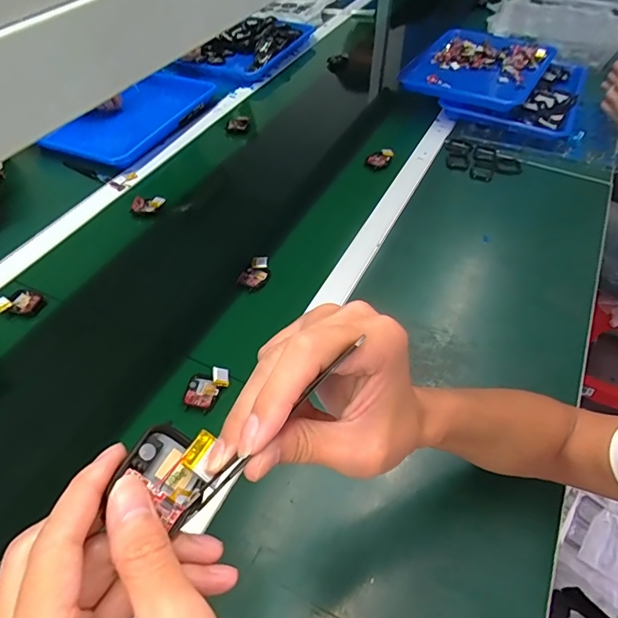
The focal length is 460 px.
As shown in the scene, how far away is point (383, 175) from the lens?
2.746ft

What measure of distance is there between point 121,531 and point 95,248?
1.944 feet

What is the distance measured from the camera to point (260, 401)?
194 millimetres

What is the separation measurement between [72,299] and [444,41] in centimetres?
95.5

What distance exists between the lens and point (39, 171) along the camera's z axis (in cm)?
86.4

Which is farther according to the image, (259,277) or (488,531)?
(259,277)

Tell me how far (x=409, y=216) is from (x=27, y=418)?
23.17 inches

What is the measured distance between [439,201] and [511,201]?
0.12 metres

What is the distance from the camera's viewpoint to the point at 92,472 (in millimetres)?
188

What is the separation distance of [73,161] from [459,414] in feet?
2.60

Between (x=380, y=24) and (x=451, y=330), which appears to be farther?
(x=380, y=24)

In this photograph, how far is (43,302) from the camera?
0.62 meters

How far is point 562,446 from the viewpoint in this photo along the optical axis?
0.38 metres

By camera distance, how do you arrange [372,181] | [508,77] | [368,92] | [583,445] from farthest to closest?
1. [368,92]
2. [508,77]
3. [372,181]
4. [583,445]

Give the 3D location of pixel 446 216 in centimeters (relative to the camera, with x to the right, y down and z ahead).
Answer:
(21.4, -14.5, 71.0)

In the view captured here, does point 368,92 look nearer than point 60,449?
No

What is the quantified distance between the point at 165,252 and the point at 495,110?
0.65 meters

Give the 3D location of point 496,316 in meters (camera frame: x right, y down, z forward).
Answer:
(0.248, 0.010, 0.603)

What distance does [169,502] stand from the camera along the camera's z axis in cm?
19.9

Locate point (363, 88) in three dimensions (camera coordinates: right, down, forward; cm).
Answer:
(22.1, -89.6, 184.8)

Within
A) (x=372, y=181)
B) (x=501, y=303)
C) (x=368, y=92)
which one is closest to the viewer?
(x=501, y=303)

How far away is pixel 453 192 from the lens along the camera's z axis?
74.0cm

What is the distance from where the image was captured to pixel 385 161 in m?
0.81
